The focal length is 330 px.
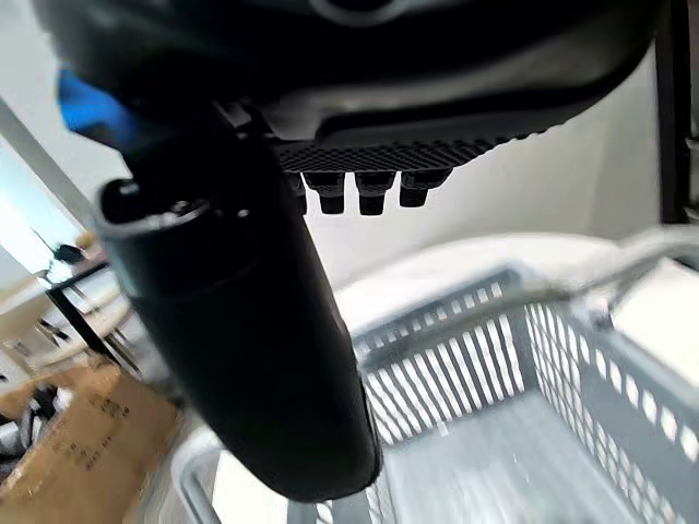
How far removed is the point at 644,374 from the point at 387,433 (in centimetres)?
28.2

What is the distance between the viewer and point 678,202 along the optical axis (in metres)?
0.743

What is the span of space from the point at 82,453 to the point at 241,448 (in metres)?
1.250

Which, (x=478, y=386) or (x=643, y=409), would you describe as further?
(x=478, y=386)

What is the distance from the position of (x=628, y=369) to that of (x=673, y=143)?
770 millimetres

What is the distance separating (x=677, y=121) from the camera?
66.9 cm

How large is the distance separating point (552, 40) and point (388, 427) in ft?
1.383

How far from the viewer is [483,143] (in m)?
0.075

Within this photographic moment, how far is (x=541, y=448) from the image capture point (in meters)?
0.354

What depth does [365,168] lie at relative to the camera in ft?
0.323

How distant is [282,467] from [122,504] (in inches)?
50.56

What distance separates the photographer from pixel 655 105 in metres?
0.700

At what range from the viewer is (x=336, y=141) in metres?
0.066

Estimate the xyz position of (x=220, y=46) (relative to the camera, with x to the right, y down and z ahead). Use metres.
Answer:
(-0.017, -0.030, 0.044)

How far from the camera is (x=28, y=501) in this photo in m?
0.811

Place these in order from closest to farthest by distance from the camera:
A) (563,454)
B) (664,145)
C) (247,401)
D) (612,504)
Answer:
(247,401) → (612,504) → (563,454) → (664,145)

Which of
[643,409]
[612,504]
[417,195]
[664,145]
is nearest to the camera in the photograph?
[417,195]

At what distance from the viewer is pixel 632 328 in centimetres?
43.2

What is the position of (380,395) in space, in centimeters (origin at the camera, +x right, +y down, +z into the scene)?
(3.6, 13.8, 37.0)

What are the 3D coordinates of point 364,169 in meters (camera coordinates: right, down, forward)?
(0.005, -0.031, 0.101)

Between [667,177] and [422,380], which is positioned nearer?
[422,380]

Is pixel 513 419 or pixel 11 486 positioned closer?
pixel 513 419
